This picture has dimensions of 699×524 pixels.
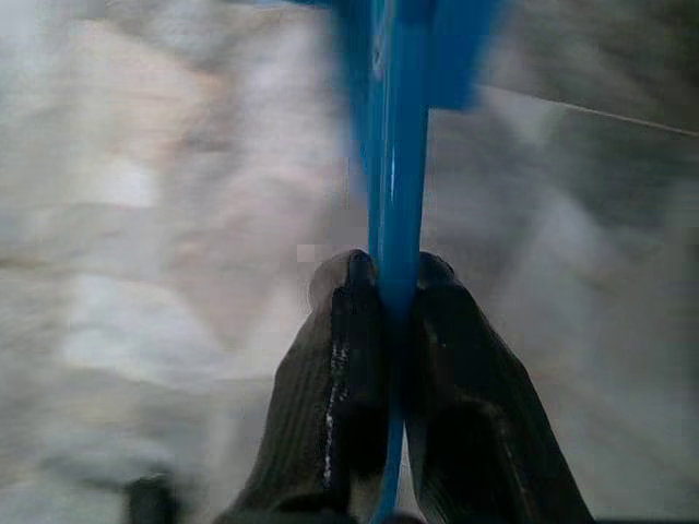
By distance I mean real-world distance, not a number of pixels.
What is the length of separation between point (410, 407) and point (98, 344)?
0.814m

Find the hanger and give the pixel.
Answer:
(392, 186)

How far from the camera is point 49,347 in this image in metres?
0.756

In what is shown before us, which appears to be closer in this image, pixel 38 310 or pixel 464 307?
pixel 464 307

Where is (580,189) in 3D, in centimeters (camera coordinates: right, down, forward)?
(42.2, -12.7, 80.3)

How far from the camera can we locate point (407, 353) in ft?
0.240

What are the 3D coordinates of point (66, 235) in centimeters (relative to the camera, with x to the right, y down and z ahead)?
(-50.8, -4.3, 79.5)

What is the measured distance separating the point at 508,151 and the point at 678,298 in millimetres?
398

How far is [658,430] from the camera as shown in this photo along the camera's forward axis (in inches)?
29.95

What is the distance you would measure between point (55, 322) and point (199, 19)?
643 millimetres

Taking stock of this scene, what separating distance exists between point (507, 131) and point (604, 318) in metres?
0.377

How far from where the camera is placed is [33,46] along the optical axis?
903 mm

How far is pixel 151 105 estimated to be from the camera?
848mm

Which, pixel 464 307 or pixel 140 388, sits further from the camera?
pixel 140 388

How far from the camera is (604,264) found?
2.578 feet

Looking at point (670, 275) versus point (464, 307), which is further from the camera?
point (670, 275)

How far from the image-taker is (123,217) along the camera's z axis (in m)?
0.795

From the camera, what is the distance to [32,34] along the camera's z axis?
91.1 cm
